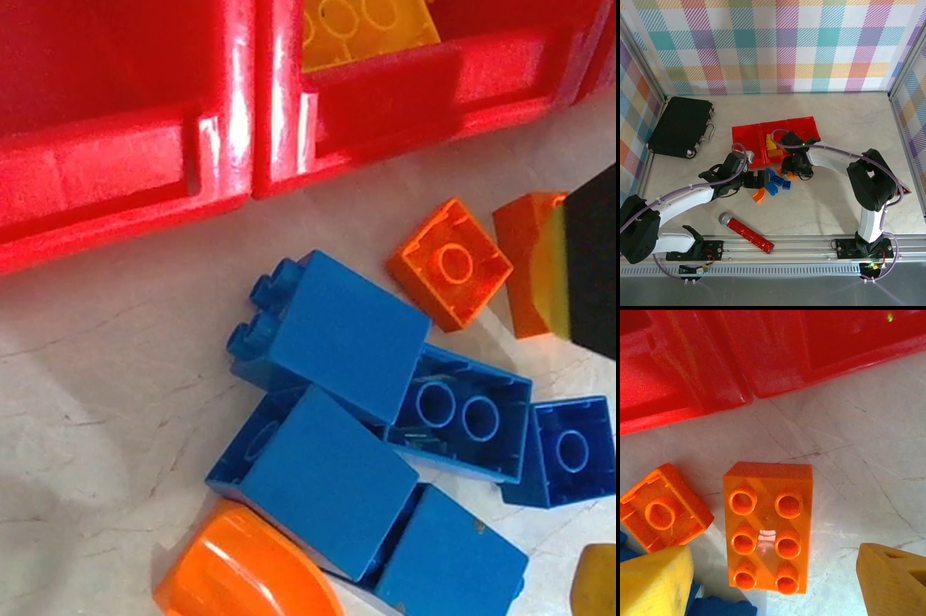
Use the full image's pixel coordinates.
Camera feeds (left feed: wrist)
Operator: What distance along the pointing axis separates the jaws from the small orange brick located at (449, 265), in inches? Tell me briefly.
Robot: Looks like 4.7 inches.
Operator: To center the gripper's aim on the small orange brick located at (449, 265), which vertical direction in the camera picture? Tell me briefly.
Robot: Up, toward the small orange brick located at (449, 265).
Operator: what sideways move puts the gripper in line with the small orange brick located at (449, 265), in inches? Tell me briefly.
Robot: Best guess: 2.3 inches to the right.
